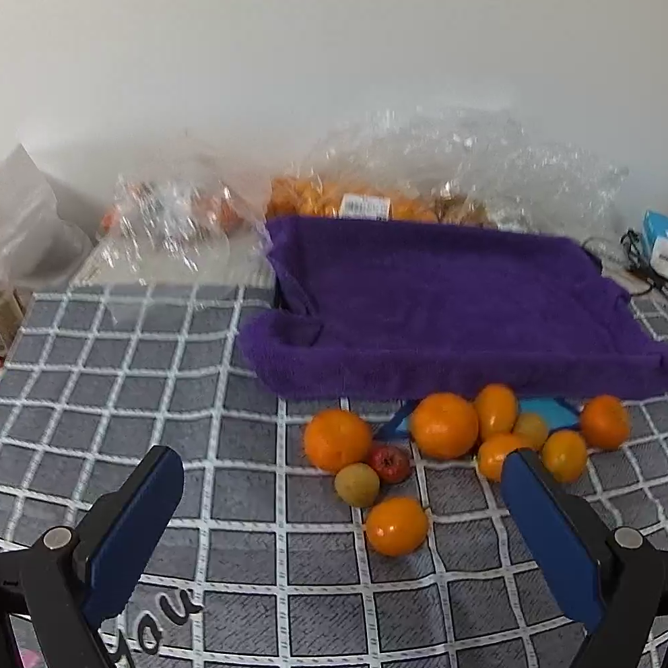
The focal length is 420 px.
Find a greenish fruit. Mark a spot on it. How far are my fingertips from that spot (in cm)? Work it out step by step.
Where the fingertips would meet: at (342, 444), depth ≈ 13.1 cm
Greenish fruit: at (357, 483), depth ≈ 21.2 cm
Ahead = object depth - fingertip depth = 21.2 - 13.1 = 8.1 cm
Right of the fingertips ≈ 0.8 cm
Down from the fingertips ≈ 4.4 cm
Total distance = sqrt(ahead^2 + right^2 + down^2) = sqrt(8.1^2 + 0.8^2 + 4.4^2) = 9.3 cm
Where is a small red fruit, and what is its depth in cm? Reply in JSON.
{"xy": [391, 463], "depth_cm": 22.9}
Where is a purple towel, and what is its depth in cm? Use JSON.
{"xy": [450, 307], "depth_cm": 36.2}
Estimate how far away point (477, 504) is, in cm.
22.2
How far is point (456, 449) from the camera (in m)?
0.234
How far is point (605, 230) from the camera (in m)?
0.492
